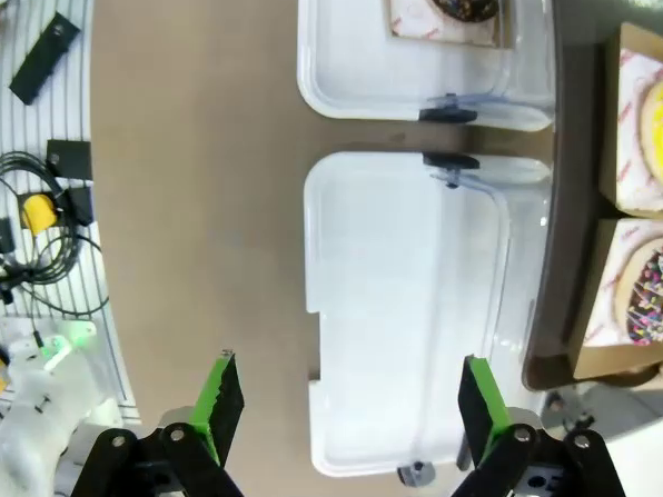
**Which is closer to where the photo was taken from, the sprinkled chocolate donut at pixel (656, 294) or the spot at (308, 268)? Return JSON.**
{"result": "sprinkled chocolate donut at pixel (656, 294)"}

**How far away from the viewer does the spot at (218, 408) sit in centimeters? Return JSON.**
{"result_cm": 11.0}

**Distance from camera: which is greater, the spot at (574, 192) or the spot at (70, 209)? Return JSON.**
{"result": "spot at (70, 209)"}

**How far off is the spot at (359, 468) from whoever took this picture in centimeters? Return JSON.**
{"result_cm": 54.3}

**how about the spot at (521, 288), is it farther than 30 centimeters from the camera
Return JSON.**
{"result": true}

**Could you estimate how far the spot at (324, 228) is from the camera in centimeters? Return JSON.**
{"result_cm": 44.6}

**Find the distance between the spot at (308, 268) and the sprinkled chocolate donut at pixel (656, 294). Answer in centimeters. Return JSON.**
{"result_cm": 34.5}

